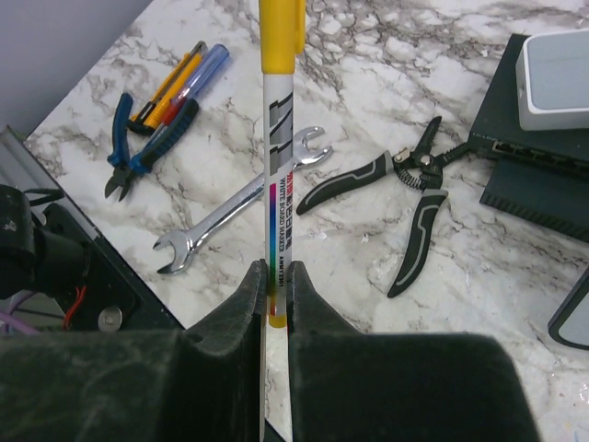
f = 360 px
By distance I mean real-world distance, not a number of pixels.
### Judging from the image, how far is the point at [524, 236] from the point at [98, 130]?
Approx. 50.5 cm.

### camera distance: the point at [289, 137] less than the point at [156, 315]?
Yes.

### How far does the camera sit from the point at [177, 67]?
Approx. 45.2 cm.

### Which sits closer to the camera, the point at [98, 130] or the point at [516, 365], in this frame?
The point at [516, 365].

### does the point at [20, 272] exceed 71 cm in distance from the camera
No.

